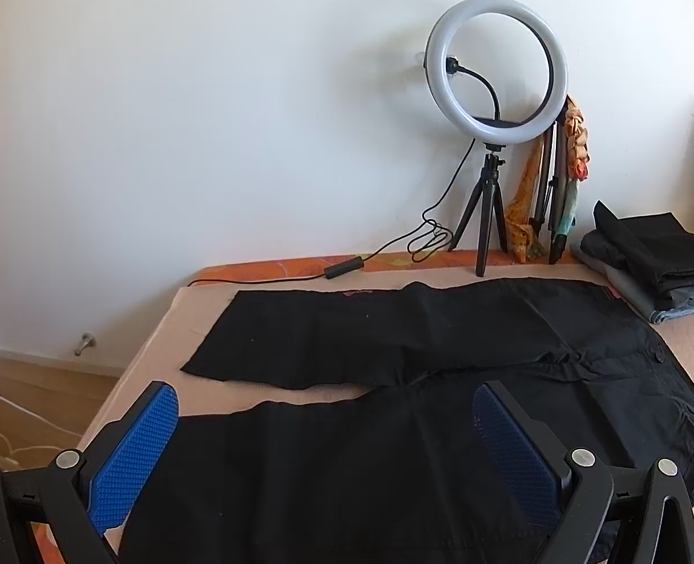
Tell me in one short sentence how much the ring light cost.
I can't tell the ring light's price from a photo.
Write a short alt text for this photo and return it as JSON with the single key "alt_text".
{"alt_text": "Black pants laid flat on a covered table between two blue-padded gripper fingers, with a ring light on a tripod against a white wall."}
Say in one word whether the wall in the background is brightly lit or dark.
Bright
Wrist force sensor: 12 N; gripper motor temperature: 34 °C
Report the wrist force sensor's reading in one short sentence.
The wrist force sensor reads 12 N.
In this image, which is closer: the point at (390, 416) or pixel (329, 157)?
The point at (390, 416).
